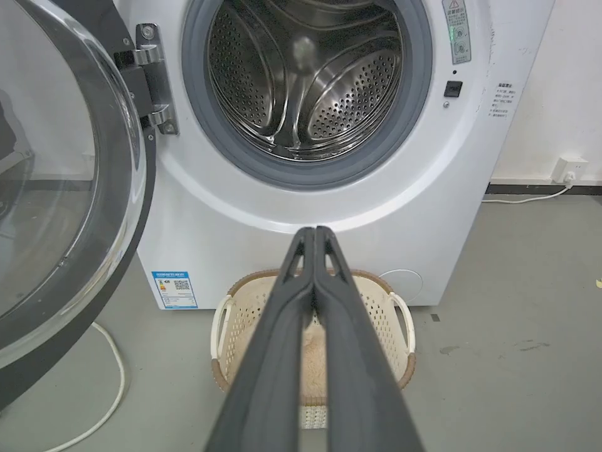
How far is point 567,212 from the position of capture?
3.264 ft

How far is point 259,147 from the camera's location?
19.26 inches

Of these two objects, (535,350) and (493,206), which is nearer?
(535,350)

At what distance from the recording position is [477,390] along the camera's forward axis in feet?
1.76

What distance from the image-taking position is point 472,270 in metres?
0.79

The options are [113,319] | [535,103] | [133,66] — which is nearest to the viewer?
[133,66]

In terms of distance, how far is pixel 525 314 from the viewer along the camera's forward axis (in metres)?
0.67

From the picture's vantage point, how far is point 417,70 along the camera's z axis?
15.61 inches

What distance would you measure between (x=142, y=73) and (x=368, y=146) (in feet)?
1.05

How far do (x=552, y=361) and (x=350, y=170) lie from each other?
57.3cm

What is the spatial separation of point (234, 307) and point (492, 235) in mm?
805

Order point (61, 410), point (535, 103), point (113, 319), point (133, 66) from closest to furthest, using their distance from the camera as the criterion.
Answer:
point (133, 66)
point (61, 410)
point (113, 319)
point (535, 103)

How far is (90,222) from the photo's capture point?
34.3cm

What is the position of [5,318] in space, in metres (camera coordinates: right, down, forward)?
(-0.267, 0.084, 0.285)

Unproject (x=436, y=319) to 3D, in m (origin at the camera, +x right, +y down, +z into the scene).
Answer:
(0.302, 0.210, 0.667)

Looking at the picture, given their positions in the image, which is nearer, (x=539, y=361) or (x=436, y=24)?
(x=436, y=24)

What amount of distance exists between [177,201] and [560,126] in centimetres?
119.1

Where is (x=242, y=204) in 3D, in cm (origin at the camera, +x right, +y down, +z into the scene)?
(-9.7, -3.5, 52.3)

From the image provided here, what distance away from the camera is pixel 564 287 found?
726mm

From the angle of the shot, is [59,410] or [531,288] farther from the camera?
[531,288]

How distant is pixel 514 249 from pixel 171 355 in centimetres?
92.7

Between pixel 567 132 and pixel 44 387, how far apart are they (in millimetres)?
1545

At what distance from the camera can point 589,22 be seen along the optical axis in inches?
29.78
